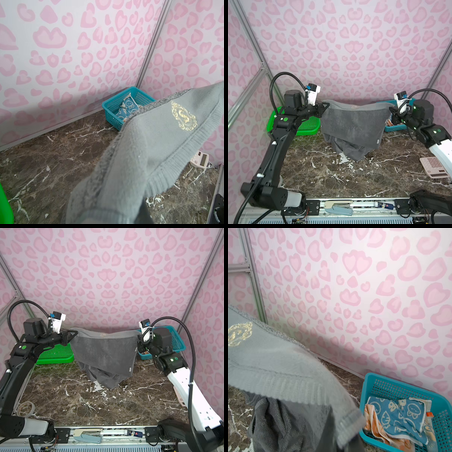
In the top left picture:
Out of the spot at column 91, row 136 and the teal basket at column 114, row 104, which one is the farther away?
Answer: teal basket at column 114, row 104
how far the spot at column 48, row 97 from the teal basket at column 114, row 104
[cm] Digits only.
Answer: 34.2
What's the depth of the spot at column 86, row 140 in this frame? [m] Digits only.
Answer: 0.629
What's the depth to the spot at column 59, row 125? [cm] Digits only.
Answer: 66.3
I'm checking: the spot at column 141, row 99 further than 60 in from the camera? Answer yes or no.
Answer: No
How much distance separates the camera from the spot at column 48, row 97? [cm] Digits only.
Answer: 56.6
